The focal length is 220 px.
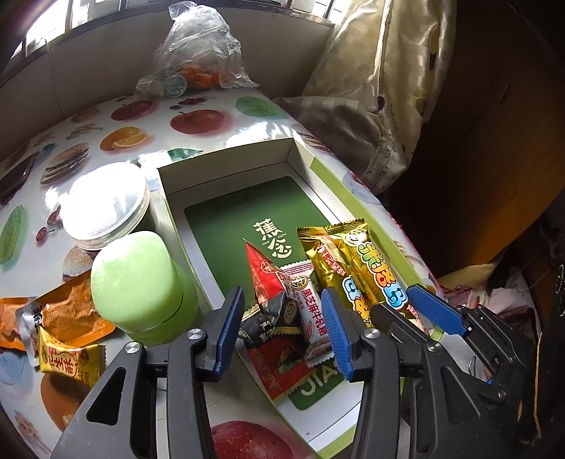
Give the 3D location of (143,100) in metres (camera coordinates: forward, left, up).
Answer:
(0.294, 0.266, 0.264)

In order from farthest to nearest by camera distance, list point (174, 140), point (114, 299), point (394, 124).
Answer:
1. point (394, 124)
2. point (174, 140)
3. point (114, 299)

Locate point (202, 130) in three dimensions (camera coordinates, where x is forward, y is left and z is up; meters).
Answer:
(0.257, 0.107, 0.145)

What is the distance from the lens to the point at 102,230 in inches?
3.68

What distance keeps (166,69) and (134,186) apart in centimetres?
33.2

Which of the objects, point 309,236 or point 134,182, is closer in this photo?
point 134,182

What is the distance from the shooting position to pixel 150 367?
0.06 m

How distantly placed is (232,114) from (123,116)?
198mm

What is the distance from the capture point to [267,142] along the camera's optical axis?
20.4cm

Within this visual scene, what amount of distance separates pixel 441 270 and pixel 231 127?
0.90 m

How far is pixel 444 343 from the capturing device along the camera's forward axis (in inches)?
5.95

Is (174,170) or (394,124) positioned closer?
(174,170)

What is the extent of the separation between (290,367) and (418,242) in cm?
87.1

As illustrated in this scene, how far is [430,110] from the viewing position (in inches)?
16.16

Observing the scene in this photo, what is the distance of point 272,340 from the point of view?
0.12 metres

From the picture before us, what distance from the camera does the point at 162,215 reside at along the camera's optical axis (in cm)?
17.0

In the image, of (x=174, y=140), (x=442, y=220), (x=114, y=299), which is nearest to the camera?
(x=114, y=299)

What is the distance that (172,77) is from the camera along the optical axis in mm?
284

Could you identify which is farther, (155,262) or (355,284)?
(355,284)

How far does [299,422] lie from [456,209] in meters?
0.83

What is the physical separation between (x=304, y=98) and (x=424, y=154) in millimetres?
444

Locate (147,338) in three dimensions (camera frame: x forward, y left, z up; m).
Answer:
(0.090, 0.071, -0.053)

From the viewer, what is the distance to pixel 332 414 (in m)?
0.11
